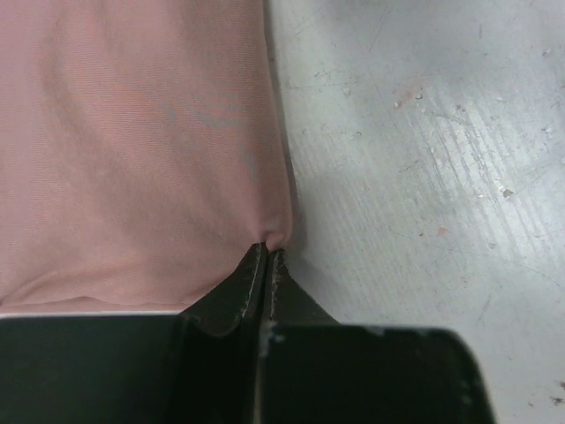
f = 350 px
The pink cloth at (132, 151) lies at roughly 15.4 cm from the camera.
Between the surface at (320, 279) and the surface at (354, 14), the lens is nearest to the surface at (354, 14).
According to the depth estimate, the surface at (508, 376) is 14.2 cm from the camera.
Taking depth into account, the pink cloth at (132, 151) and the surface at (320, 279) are 10.1 cm apart.
